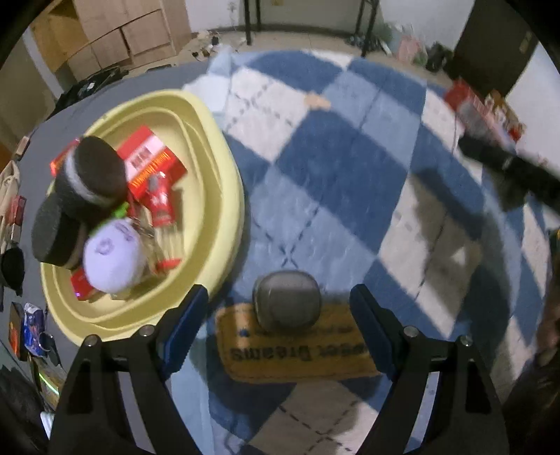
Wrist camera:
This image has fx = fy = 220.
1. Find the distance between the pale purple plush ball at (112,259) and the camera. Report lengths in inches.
4.9
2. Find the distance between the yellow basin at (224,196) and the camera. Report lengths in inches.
5.8
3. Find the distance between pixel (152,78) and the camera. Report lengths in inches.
9.7
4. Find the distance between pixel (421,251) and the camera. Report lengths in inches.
6.8
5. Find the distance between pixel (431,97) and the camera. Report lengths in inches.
8.8
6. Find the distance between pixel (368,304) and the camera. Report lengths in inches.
3.5
